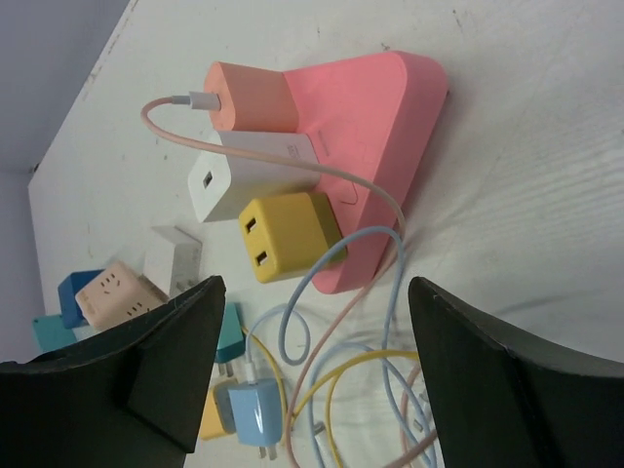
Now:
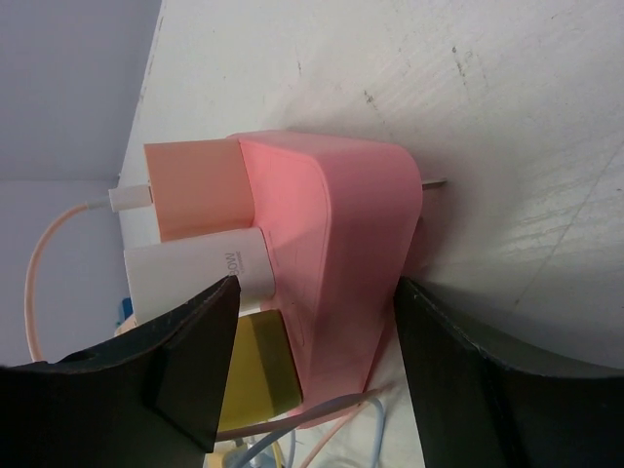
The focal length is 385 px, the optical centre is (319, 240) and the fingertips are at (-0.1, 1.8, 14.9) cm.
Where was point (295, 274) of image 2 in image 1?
[353, 149]
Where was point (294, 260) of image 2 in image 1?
[353, 139]
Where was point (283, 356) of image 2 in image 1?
[330, 221]
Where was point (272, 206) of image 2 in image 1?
[327, 107]
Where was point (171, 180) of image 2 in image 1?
[242, 89]
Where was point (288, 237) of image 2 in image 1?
[347, 123]
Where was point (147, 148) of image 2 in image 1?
[222, 64]
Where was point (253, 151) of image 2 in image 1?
[306, 73]
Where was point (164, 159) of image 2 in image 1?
[235, 73]
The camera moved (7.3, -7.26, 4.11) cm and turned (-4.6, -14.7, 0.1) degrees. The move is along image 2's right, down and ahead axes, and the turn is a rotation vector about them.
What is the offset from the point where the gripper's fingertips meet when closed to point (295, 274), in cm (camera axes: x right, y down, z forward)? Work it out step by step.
Same point in image 1: (353, 149)
Lens distortion: small
Corrected for the turn = (353, 149) rotated by (4.6, 14.7, -0.1) degrees = (459, 109)
Parallax in y = 109 - 274 = -165 px
Pixels from centre = 109 - 240 = -131 px
Depth = (focal length * move down - pixels from centre * move ahead) / parallax = (385 * (-7.26) - (-131) * 4.11) / (-165) = (-2795.1 - (-538.41)) / (-165) = -2256.69 / (-165) = 13.7 cm
Right of the camera = (x - centre x) * depth / focal length = (295 - 319) * 13.7 / 385 = -0.9 cm
Down from the camera = (y - centre y) * depth / focal length = (274 - 240) * 13.7 / 385 = 1.2 cm
From the fingertips = (right, down, depth) - fingertips = (-0.9, 1.2, 13.7) - (-0.1, 1.8, 14.9) = (-0.8, -0.6, -1.2) cm
Between the fingers? maybe
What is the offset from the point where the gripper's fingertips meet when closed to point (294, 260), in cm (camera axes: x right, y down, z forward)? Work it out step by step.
Same point in image 1: (353, 139)
Lens distortion: small
Corrected for the turn = (353, 139) rotated by (4.6, 14.7, -0.1) degrees = (459, 98)
Parallax in x = 459 - 294 = 165 px
Pixels from centre = 459 - 319 = 140 px
Depth = (focal length * move right - pixels from centre * move ahead) / parallax = (385 * 7.3 - 140 * 4.11) / 165 = (2810.5 - 575.4) / 165 = 2235.1 / 165 = 13.5 cm
Right of the camera = (x - centre x) * depth / focal length = (294 - 319) * 13.5 / 385 = -0.9 cm
Down from the camera = (y - centre y) * depth / focal length = (260 - 240) * 13.5 / 385 = 0.7 cm
From the fingertips = (right, down, depth) - fingertips = (-0.9, 0.7, 13.5) - (-0.1, 1.8, 14.9) = (-0.8, -1.1, -1.4) cm
Between the fingers? maybe
